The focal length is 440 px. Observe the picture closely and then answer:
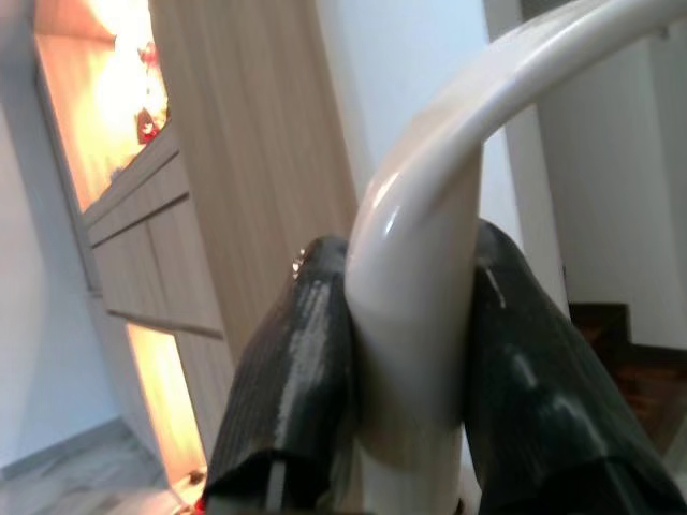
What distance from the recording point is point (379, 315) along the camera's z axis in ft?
0.213

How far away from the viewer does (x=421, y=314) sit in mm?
63

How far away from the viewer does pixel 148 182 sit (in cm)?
103.7

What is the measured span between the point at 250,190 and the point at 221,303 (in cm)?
24.3

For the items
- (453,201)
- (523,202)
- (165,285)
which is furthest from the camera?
(165,285)

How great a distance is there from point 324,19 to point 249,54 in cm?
23.4

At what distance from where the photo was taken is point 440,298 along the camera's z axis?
0.062 meters

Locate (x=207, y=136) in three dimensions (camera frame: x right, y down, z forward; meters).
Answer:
(-0.274, -0.228, 0.868)

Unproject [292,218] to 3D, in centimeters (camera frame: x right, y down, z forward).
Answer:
(-11.8, -7.3, 98.4)

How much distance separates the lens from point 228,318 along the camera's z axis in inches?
34.93

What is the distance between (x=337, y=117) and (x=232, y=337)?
1.911 feet

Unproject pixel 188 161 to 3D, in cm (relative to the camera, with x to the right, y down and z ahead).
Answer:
(-30.4, -17.3, 84.4)

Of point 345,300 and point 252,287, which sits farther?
point 252,287

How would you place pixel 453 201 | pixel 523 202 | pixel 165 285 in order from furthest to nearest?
pixel 165 285
pixel 523 202
pixel 453 201

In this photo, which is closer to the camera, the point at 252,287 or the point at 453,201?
the point at 453,201

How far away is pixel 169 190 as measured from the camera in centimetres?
94.1

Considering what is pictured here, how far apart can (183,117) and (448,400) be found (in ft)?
2.906

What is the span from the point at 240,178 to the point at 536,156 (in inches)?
23.59

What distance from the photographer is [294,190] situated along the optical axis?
99.0 cm

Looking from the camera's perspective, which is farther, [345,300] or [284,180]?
[284,180]

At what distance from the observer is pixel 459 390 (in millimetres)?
68

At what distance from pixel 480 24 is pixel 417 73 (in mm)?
149

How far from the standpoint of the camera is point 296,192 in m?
0.994
